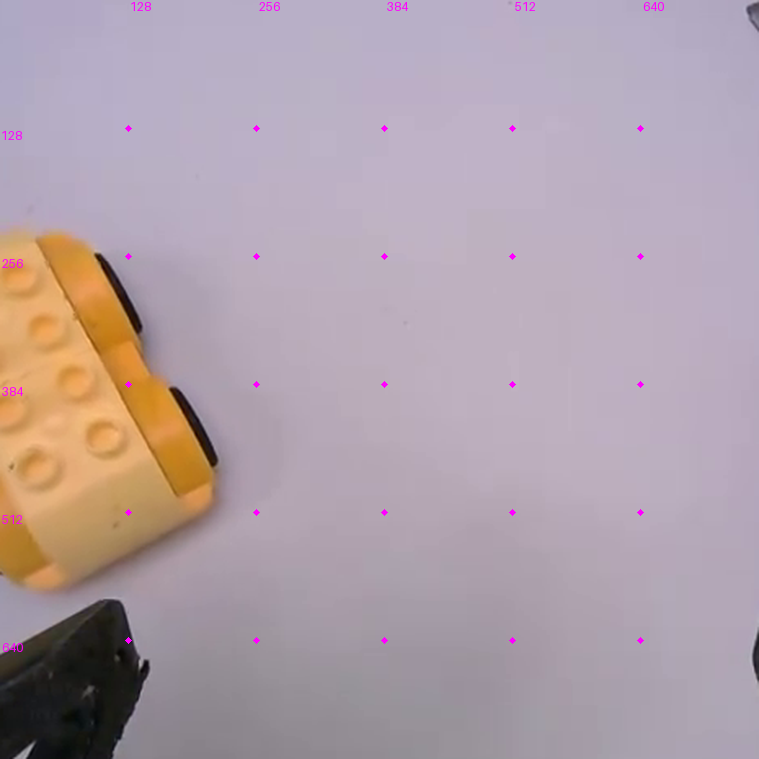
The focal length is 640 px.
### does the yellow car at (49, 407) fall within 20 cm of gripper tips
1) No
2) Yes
2

